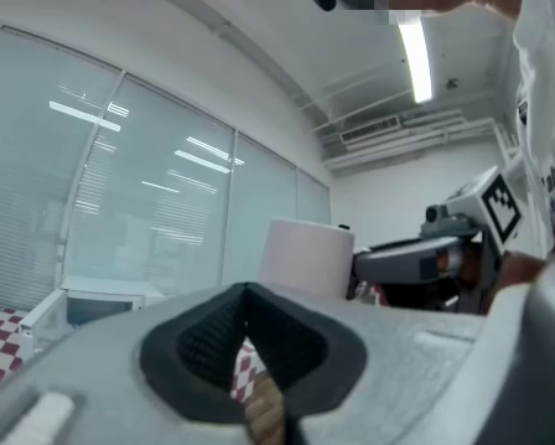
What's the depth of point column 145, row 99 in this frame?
1.07 m.
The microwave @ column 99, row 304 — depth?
0.84 m.
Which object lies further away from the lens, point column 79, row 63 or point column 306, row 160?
Point column 306, row 160.
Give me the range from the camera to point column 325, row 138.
3.64 m.
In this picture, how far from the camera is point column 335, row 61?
2.09 m.
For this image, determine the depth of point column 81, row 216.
0.76 m.
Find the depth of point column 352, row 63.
2.11 m.
